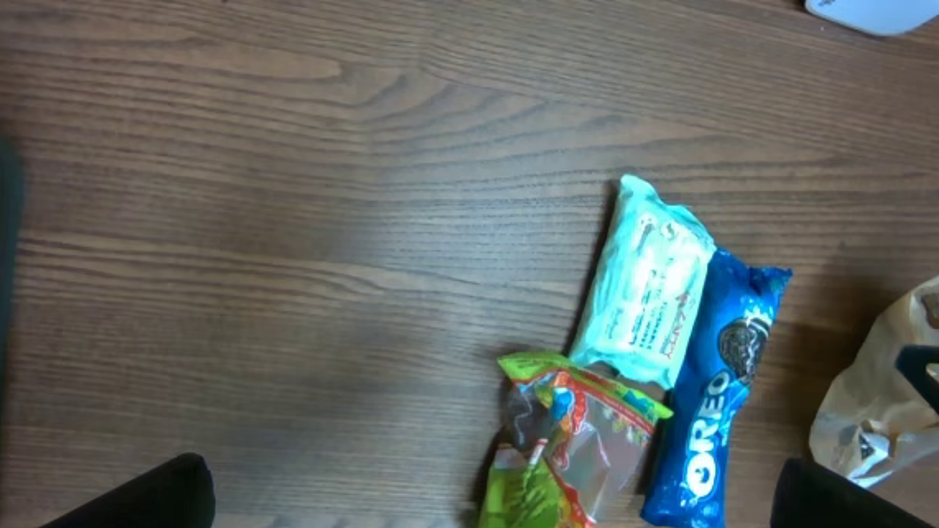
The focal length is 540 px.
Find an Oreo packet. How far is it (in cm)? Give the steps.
Pixel: (744, 288)
Edges: (677, 384), (744, 401)
Size in pixels = √((744 - 677)² + (401 - 384)²) = 69 px
True size ≈ 4.3 cm
Depth = focal length × true size / size in pixels = 540 × 4.3 / 69 = 33.7 cm
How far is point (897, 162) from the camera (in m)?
0.406
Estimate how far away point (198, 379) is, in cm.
32.0
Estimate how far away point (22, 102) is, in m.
0.294
